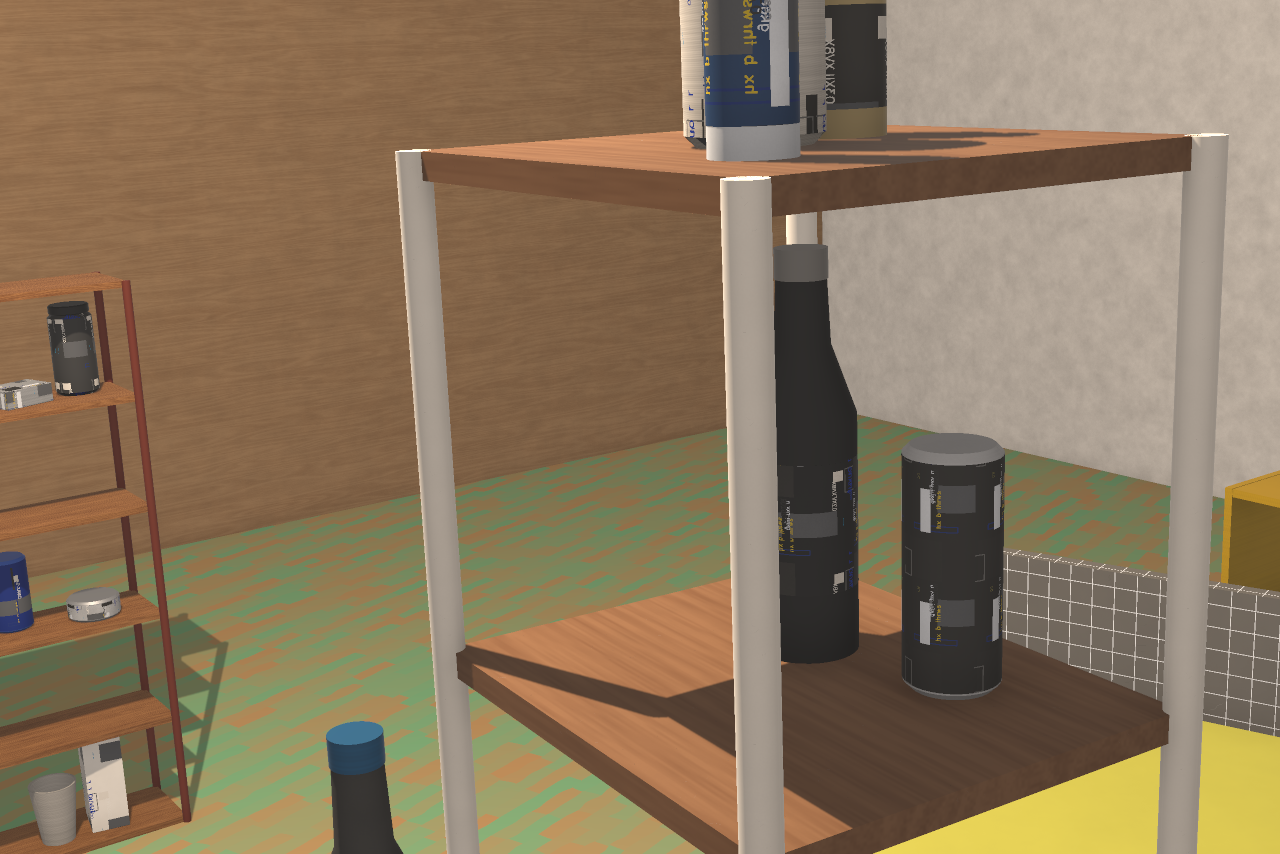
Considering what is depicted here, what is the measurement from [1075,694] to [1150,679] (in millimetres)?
763

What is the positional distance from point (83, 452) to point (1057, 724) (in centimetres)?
376.7

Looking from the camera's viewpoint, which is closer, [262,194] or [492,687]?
[492,687]

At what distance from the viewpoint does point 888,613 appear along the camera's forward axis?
0.978 m

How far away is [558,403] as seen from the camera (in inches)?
198.62

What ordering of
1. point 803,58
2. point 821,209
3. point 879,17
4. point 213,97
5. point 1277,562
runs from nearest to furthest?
point 821,209, point 803,58, point 879,17, point 1277,562, point 213,97

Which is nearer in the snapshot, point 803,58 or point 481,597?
point 803,58

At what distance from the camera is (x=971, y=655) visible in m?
0.838

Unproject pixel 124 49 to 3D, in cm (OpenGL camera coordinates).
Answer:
(-130.9, 95.8, -408.3)

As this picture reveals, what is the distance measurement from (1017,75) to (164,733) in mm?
3081

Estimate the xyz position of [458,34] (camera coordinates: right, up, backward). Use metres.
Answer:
(-0.522, 1.129, -4.628)

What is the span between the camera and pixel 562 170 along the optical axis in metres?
0.744

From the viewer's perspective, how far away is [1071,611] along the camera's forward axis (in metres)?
1.592

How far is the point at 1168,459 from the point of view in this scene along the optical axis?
4.558m

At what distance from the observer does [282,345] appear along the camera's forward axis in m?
4.469

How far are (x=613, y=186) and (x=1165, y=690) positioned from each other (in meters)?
0.385

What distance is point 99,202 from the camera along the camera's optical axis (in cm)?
411.0
